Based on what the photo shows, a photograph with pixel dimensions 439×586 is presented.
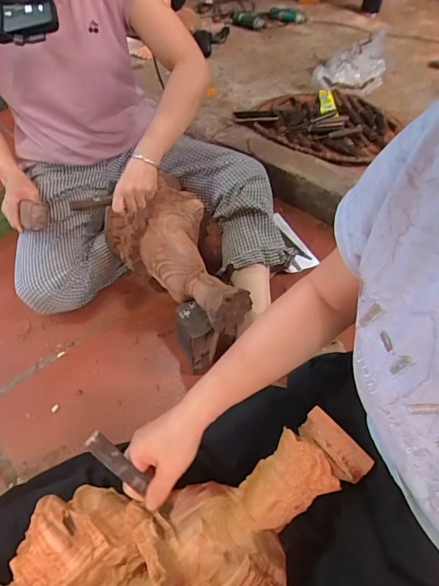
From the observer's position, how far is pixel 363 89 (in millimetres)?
1565

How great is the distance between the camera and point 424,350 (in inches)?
11.00

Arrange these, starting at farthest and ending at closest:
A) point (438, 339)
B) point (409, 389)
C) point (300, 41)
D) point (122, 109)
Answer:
point (300, 41) → point (122, 109) → point (409, 389) → point (438, 339)

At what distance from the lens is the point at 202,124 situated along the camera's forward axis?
132.7 cm

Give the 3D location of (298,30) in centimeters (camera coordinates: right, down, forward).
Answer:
(40.6, -134.7, 206.4)

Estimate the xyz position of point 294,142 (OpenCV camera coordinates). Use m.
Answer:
(0.231, -0.461, 1.234)

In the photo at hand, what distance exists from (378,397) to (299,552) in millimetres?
313

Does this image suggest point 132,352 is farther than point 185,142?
No

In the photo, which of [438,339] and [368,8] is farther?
[368,8]

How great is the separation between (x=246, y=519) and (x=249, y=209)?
1.964ft

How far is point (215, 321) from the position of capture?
69.0 centimetres

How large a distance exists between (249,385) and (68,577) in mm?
278

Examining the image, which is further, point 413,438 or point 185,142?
point 185,142

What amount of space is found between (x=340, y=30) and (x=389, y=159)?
222.0 cm

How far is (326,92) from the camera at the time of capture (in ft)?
4.705

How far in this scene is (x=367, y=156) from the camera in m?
1.227

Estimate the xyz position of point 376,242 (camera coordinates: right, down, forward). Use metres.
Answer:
(0.117, -0.038, 0.299)

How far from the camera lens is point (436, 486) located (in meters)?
0.300

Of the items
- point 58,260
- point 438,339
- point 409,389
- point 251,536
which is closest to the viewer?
point 438,339

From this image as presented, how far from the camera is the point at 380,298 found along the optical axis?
12.18 inches

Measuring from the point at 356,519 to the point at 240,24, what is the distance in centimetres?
232.2

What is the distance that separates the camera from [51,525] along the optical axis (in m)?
0.443

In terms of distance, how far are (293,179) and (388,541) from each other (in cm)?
92.8
